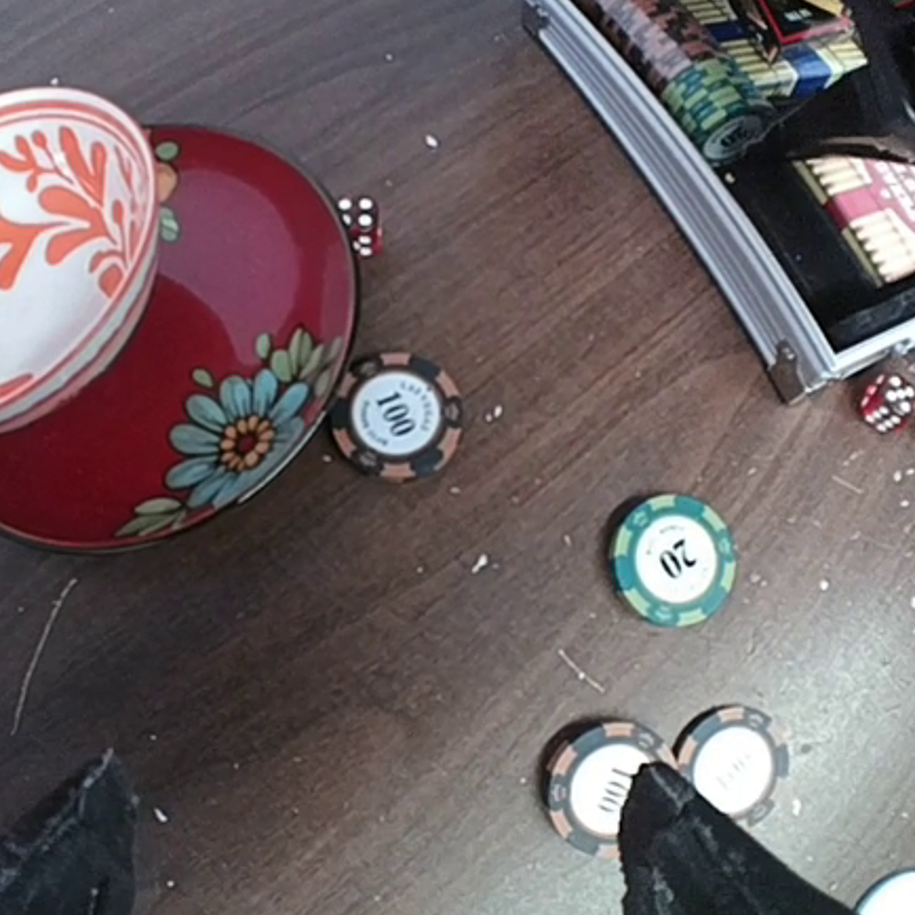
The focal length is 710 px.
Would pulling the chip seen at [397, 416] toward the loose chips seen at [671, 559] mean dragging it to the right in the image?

yes

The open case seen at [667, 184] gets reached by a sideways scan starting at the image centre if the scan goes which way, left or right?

right

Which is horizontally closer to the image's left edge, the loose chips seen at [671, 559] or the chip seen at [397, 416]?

the chip

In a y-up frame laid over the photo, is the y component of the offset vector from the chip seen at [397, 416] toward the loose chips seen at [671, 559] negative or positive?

negative

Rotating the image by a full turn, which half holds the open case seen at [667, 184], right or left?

right

